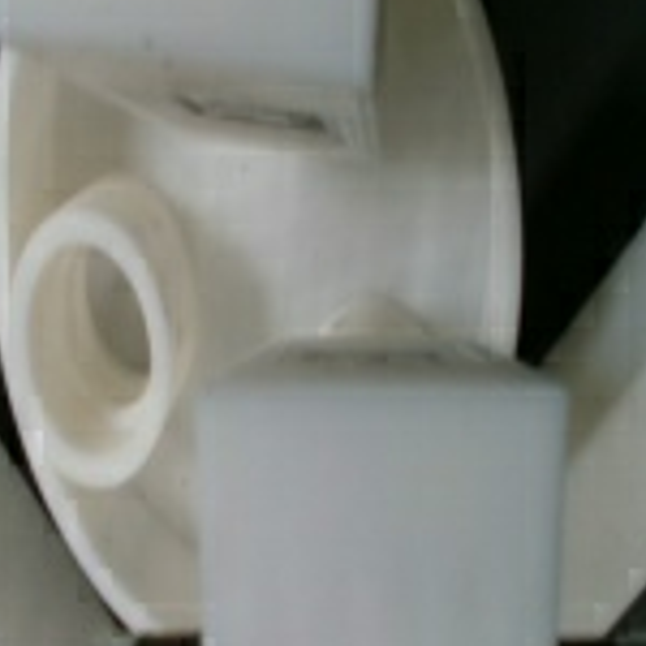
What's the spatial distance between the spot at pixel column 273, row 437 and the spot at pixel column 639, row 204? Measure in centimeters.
10.5 centimeters

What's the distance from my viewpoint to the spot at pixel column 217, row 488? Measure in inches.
2.7 inches

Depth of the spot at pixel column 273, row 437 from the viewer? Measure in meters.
0.069 meters

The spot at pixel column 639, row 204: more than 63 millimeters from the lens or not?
Yes

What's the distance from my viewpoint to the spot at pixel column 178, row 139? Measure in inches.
5.8 inches

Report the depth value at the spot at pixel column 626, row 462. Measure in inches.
4.8 inches

